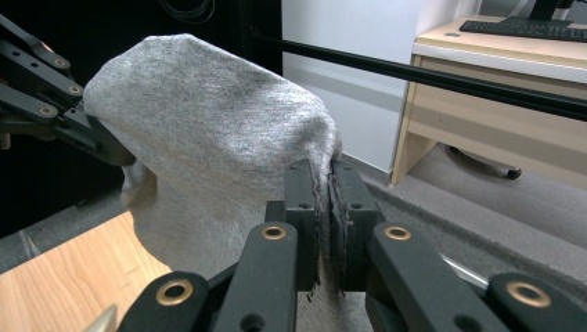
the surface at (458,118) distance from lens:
4 feet
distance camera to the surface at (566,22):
4 feet
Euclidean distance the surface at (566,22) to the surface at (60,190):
8 feet
